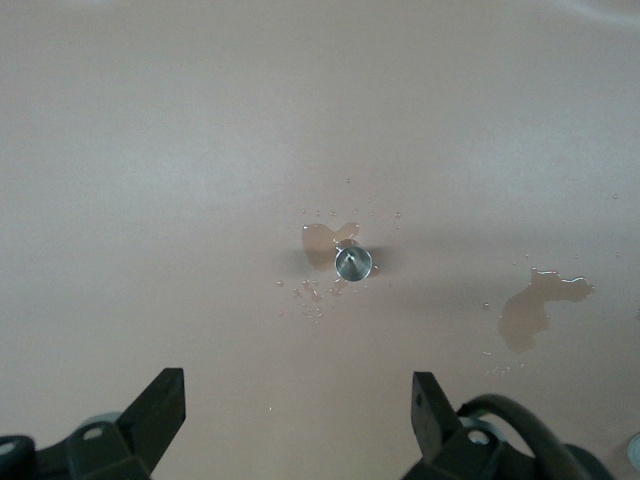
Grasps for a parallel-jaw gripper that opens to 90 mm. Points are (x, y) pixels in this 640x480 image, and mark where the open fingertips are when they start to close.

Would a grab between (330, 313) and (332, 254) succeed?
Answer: No

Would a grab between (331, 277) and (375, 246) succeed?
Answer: Yes

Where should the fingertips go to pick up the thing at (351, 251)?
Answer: [[330, 271], [376, 254]]

